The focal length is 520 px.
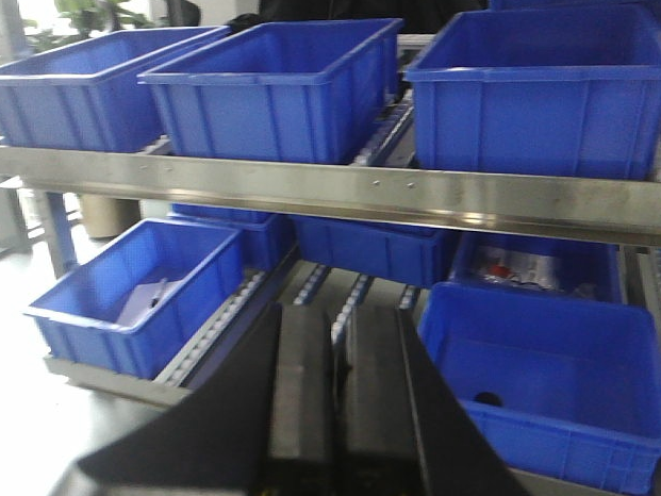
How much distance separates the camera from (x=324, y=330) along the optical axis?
10.8 centimetres

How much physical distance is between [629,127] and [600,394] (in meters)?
0.600

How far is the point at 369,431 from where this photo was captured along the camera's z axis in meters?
0.081

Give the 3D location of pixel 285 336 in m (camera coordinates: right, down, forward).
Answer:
(-0.009, 0.018, 0.105)

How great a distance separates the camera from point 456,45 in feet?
3.596

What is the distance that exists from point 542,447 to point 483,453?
3.101ft

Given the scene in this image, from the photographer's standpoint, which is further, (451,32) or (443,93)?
(451,32)

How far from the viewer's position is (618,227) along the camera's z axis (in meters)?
0.766

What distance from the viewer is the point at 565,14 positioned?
1124 mm

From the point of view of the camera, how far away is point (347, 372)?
3.79 inches

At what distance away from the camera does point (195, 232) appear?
140.7cm

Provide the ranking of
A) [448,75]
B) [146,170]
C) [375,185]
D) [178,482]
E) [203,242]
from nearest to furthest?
[178,482] → [448,75] → [375,185] → [146,170] → [203,242]

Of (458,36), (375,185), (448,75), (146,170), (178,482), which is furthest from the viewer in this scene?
(458,36)

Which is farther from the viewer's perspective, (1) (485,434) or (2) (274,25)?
(2) (274,25)

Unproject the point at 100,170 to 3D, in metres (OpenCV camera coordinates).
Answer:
(-0.430, -0.145, 0.974)

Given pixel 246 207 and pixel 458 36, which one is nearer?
pixel 246 207

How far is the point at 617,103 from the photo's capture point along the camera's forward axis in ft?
2.332

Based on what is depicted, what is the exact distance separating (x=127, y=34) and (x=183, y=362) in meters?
0.772

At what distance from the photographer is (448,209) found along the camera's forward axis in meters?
0.823

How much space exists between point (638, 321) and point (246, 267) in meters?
0.934

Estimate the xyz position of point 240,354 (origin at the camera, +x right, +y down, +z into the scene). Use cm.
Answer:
(-1.6, 1.9, 9.6)

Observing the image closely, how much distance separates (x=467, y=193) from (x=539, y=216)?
108mm

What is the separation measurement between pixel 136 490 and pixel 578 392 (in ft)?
3.918
